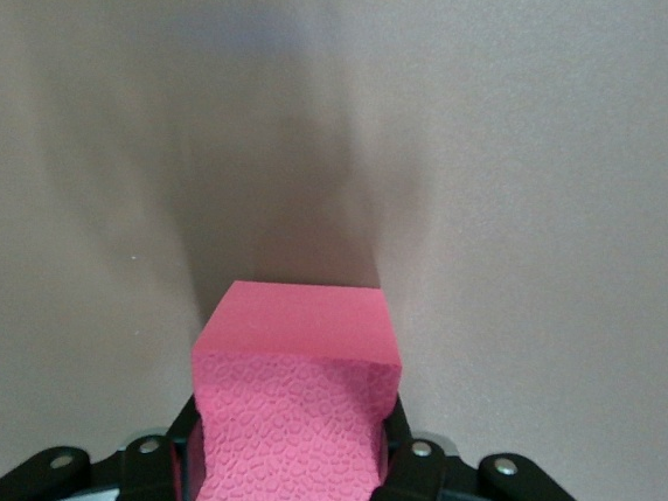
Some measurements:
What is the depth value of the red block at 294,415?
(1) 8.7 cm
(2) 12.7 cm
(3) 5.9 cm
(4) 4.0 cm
(2) 12.7 cm
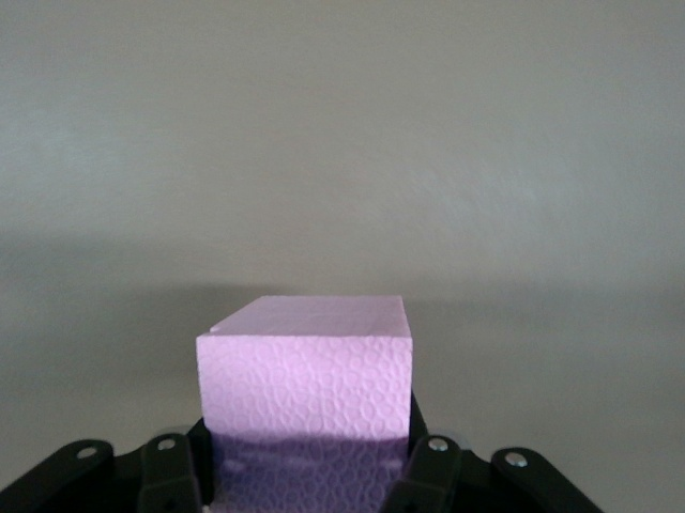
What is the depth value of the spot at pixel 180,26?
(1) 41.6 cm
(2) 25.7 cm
(2) 25.7 cm
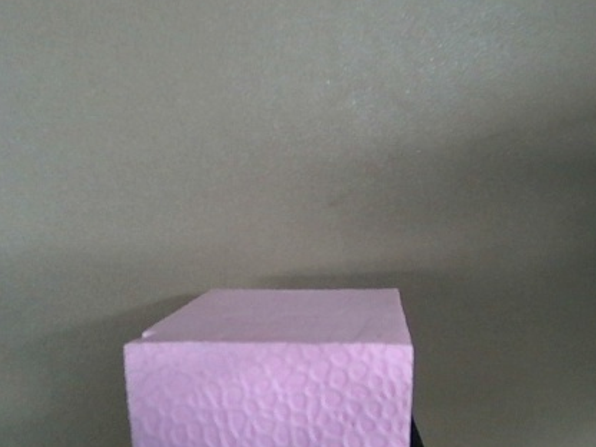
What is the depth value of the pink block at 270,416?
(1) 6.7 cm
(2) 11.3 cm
(2) 11.3 cm
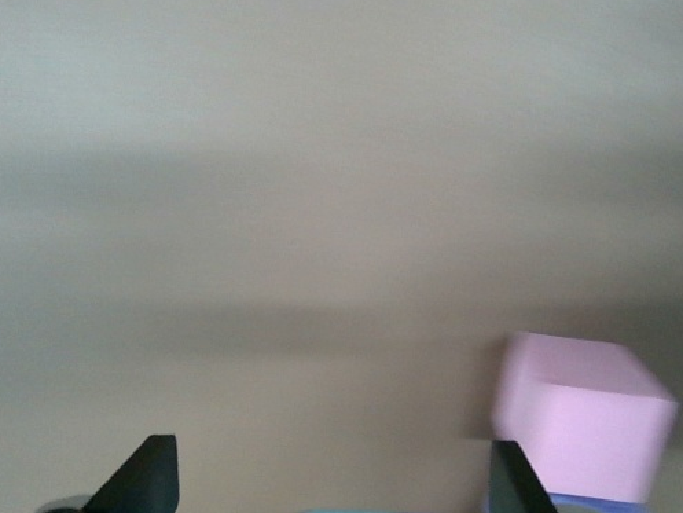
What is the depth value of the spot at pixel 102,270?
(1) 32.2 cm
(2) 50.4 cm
(1) 32.2 cm
